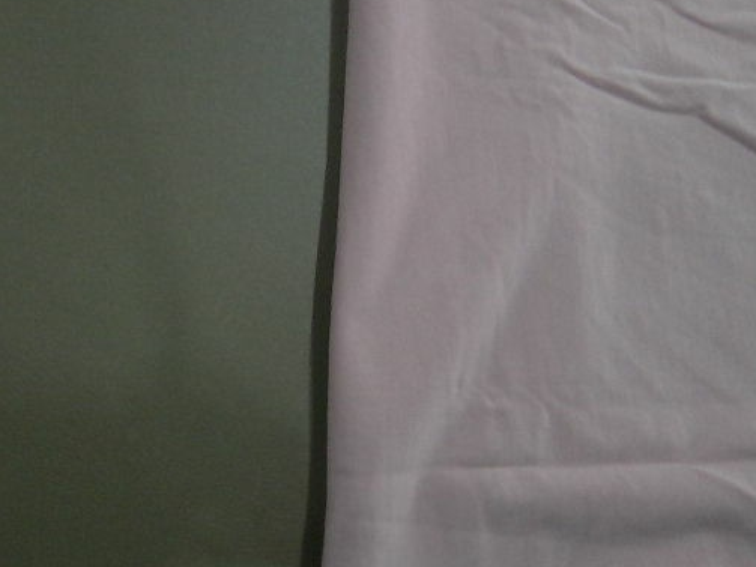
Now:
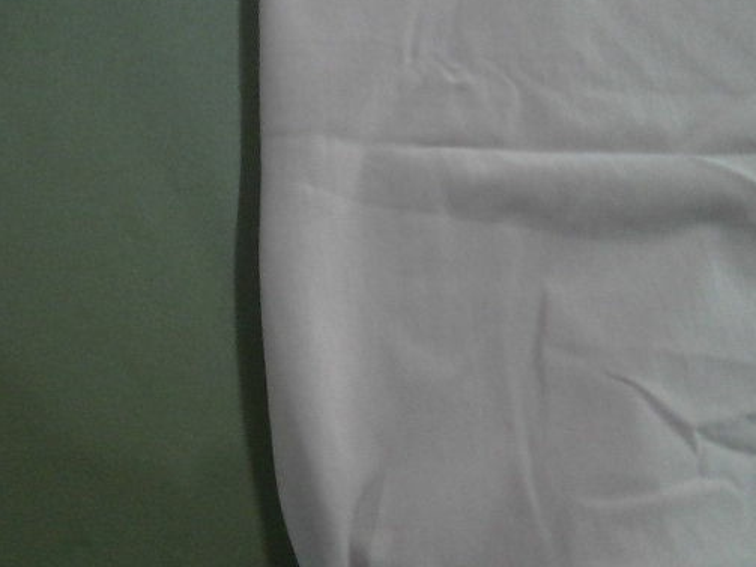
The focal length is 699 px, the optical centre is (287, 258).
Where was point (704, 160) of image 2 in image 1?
[705, 466]
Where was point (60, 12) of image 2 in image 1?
[164, 365]
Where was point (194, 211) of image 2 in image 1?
[272, 540]
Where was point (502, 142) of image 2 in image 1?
[534, 461]
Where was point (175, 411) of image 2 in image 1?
out of view
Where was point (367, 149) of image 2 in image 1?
[419, 475]
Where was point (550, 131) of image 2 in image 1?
[575, 449]
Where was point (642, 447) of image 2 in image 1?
out of view
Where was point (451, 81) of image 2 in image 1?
[491, 408]
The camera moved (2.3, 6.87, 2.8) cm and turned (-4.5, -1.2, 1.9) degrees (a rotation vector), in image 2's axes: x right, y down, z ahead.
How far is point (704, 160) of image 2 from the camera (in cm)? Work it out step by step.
Same point in image 1: (705, 466)
Lens distortion: small
With the camera's turn undone = (705, 466) rotated by (4.5, 1.2, -1.9) degrees = (723, 396)
Disparity in y = 396 - 160 = 236 px
Pixels from centre = 396 - 258 = 138 px
Depth = (focal length × move down - pixels from centre × move ahead) / disparity = (699 × 6.87 - 138 × 2.8) / 236 = (4802.13 - 386.4) / 236 = 4415.73 / 236 = 18.7 cm
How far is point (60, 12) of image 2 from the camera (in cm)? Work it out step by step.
Same point in image 1: (164, 365)
Lens distortion: small
With the camera's turn undone = (164, 365) rotated by (4.5, 1.2, -1.9) degrees = (183, 313)
Disparity in y = 313 - 12 = 301 px
Pixels from centre = 313 - 258 = 55 px
Depth = (focal length × move down - pixels from centre × move ahead) / disparity = (699 × 6.87 - 55 × 2.8) / 301 = (4802.13 - 154) / 301 = 4648.13 / 301 = 15.4 cm
